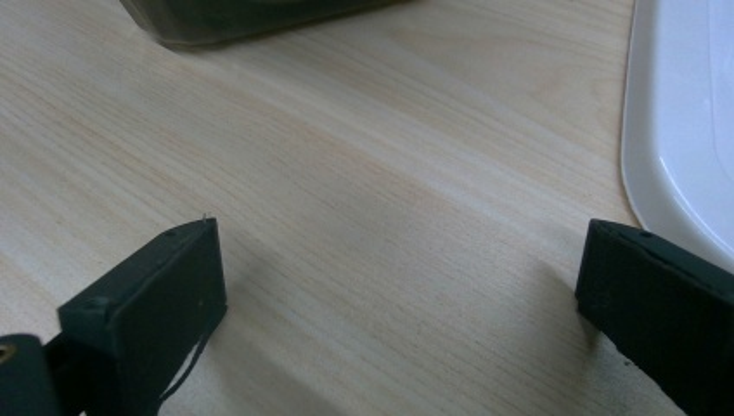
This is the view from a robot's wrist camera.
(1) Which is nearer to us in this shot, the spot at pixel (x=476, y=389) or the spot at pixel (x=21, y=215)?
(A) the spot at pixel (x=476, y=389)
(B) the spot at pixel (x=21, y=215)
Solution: A
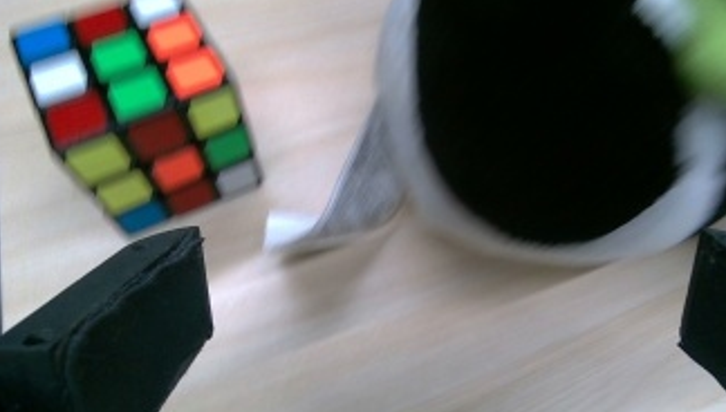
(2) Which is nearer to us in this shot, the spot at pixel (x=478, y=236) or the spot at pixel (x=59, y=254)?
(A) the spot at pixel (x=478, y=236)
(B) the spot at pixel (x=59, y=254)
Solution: A
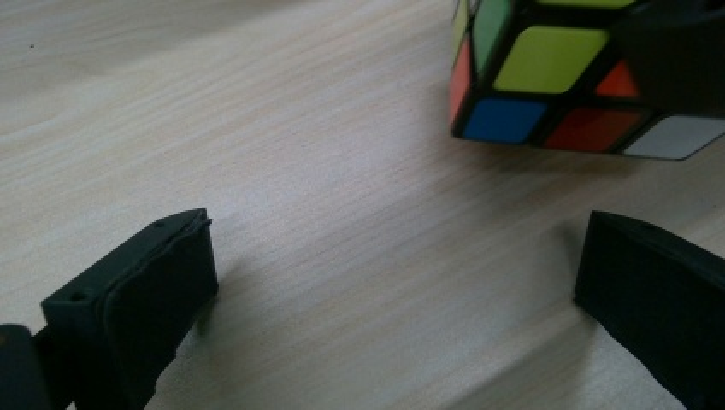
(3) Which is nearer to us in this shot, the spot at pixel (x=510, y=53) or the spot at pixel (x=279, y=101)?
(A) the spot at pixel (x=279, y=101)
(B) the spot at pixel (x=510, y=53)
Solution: B
